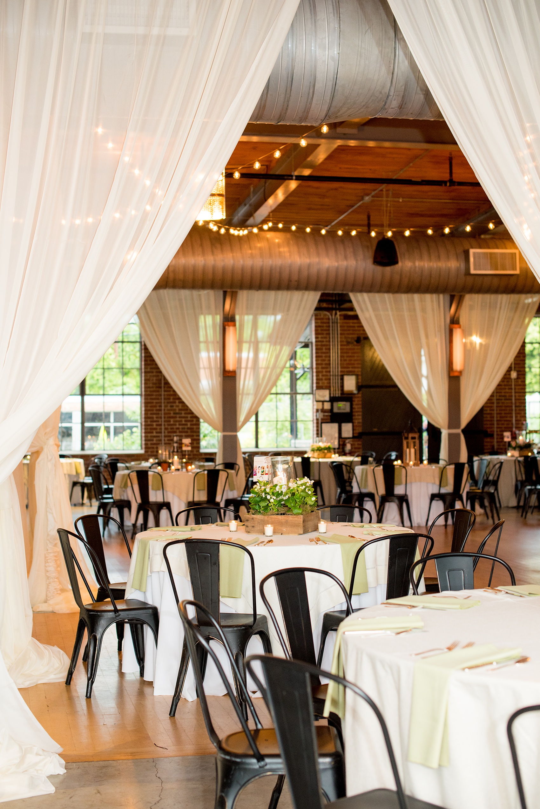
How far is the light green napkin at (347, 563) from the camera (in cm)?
430.5
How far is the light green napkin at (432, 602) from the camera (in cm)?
294.5
